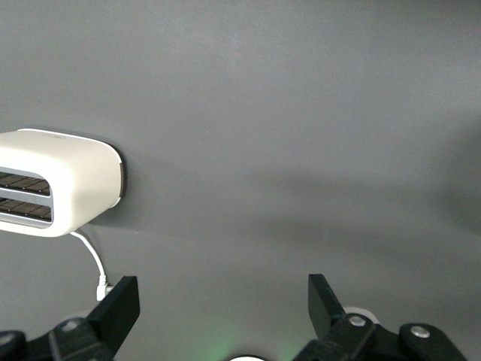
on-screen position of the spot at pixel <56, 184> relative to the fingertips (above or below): above
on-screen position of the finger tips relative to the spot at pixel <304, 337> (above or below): above
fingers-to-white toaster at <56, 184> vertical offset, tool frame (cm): up by 3.9
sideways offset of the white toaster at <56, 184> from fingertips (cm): left by 25.4
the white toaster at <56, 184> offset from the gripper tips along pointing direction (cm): 24.9
